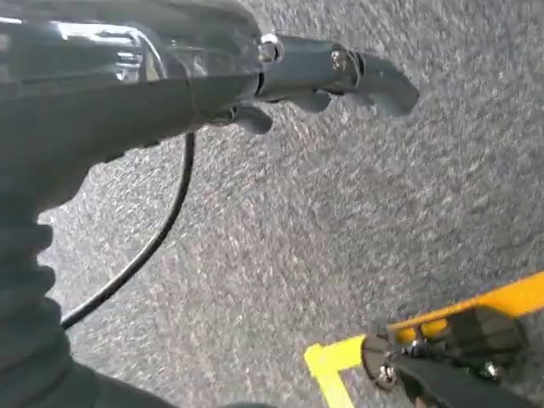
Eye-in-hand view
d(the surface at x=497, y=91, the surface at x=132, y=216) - 50.2 cm.
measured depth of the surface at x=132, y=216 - 56.2 cm.
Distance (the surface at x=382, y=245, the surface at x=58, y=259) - 51.8 cm.
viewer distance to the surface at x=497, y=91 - 37.1 cm.
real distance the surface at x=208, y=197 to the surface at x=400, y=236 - 25.8 cm.
